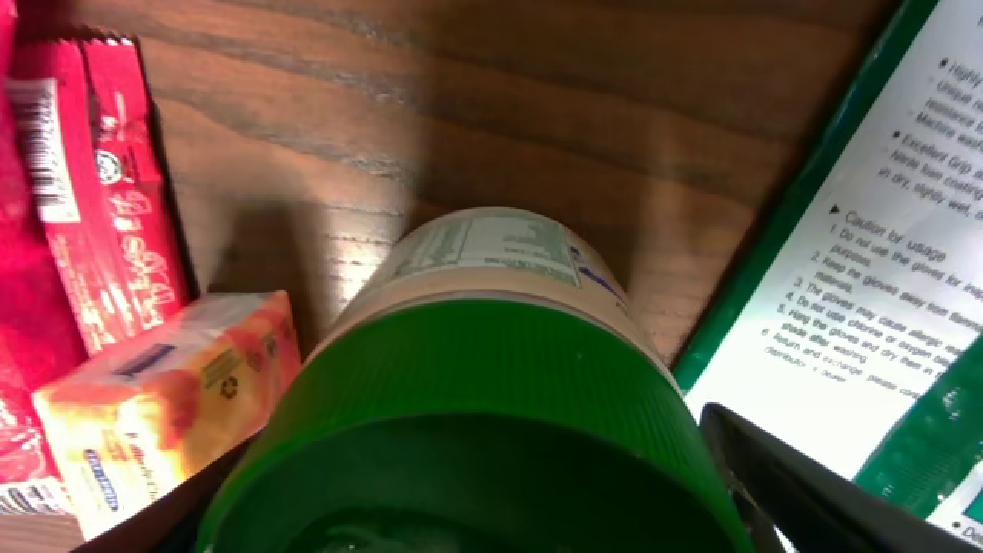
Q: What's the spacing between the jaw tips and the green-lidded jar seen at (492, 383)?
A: 1.9 inches
